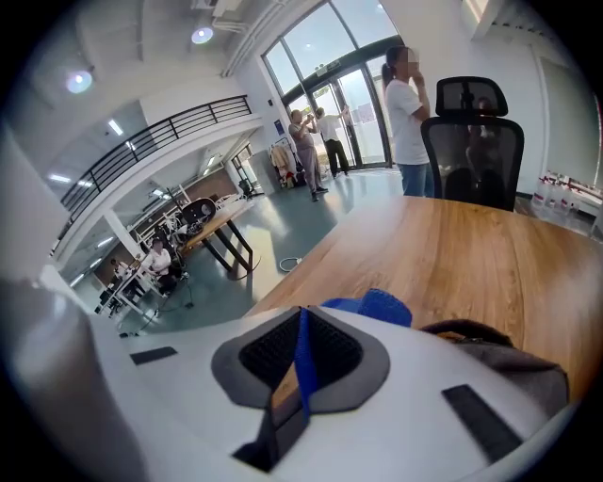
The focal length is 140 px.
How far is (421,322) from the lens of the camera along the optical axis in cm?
15.7

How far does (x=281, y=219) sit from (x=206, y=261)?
5.777 feet

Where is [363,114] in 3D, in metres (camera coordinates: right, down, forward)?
(1.406, -2.851, 2.553)

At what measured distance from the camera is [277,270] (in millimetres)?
1625

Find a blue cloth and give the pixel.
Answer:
[383, 306]

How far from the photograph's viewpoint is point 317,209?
2603 mm

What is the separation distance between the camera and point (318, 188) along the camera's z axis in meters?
3.157

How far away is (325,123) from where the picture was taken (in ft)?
9.402

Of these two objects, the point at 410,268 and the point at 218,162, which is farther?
the point at 218,162

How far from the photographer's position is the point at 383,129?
2.451 meters

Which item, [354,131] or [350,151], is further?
[350,151]

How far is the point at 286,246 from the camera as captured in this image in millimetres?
1967

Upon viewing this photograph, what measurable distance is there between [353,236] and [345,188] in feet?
9.345

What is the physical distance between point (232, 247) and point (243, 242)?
0.440 meters

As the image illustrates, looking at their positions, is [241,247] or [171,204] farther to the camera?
[171,204]

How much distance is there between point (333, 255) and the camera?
347 millimetres

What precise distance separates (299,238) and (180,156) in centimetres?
413.2

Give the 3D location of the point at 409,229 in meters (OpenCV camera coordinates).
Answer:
(0.269, -0.020, 0.311)
